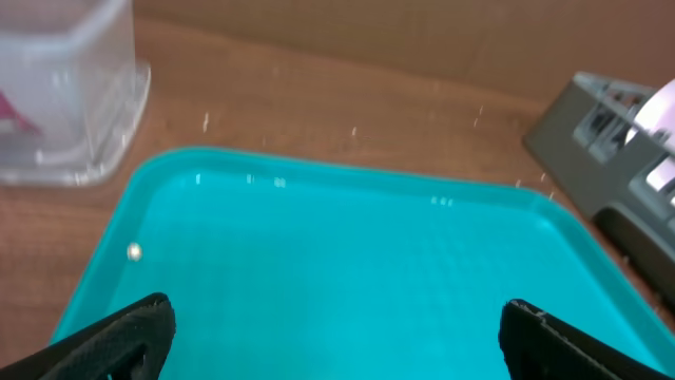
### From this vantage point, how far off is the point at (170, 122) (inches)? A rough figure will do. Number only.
13

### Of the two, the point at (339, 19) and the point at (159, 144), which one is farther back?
point at (339, 19)

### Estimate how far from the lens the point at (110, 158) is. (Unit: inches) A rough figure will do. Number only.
11

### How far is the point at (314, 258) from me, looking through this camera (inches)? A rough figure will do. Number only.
10

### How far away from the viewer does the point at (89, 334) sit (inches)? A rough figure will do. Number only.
3

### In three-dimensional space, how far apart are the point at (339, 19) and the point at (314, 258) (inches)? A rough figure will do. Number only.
16

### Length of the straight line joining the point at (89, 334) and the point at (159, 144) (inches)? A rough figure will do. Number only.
11

